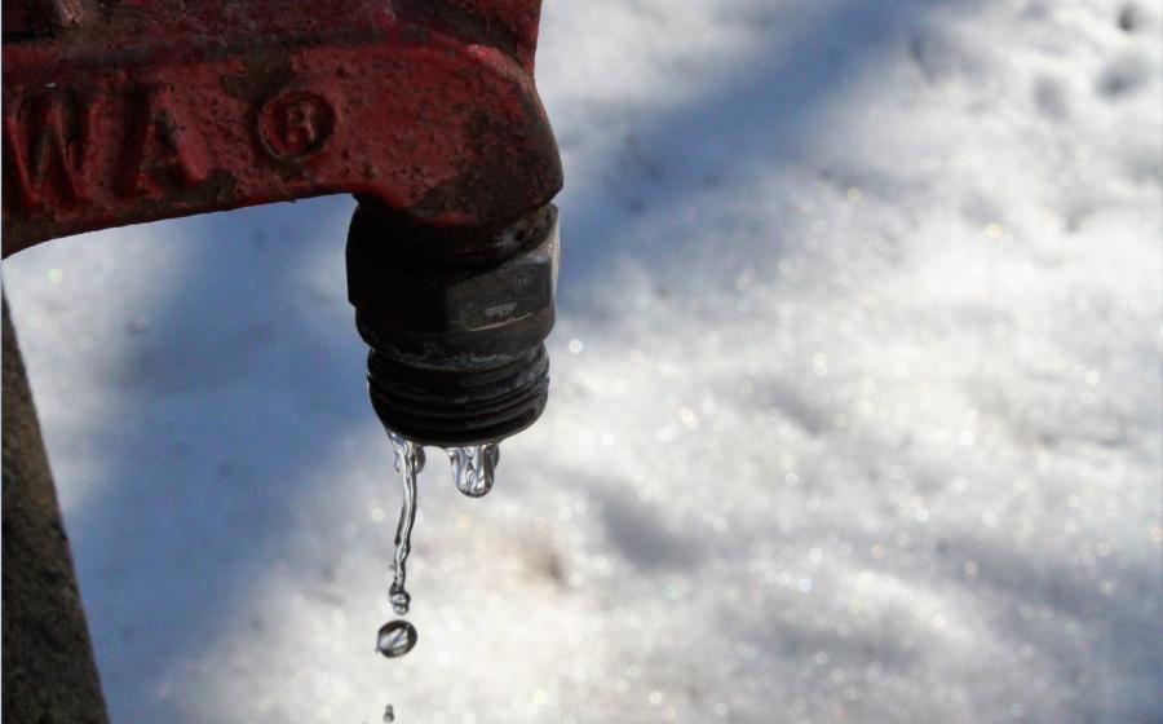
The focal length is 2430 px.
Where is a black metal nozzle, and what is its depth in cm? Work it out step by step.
Pixel: (454, 323)
Edge pixels: (428, 228), (485, 440)
Size in the image = √((485 - 428)² + (440 - 228)²) = 220 px
Physical size ≈ 3.5 cm
Depth = focal length × physical size / size in the image = 2430 × 3.5 / 220 = 38.7 cm
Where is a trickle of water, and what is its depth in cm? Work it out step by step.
Pixel: (406, 516)
Edge pixels: (401, 614), (406, 438)
Size in the image = √((406 - 401)² + (614 - 438)²) = 176 px
Physical size ≈ 3.4 cm
Depth = focal length × physical size / size in the image = 2430 × 3.4 / 176 = 46.9 cm
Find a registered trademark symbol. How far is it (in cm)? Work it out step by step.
Pixel: (296, 124)
Edge pixels: (261, 138), (334, 110)
Size in the image = √((334 - 261)² + (138 - 110)²) = 78 px
Physical size ≈ 1.1 cm
Depth = focal length × physical size / size in the image = 2430 × 1.1 / 78 = 34.3 cm
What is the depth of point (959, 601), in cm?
58.0
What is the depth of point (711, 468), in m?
0.620
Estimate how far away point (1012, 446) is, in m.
0.628
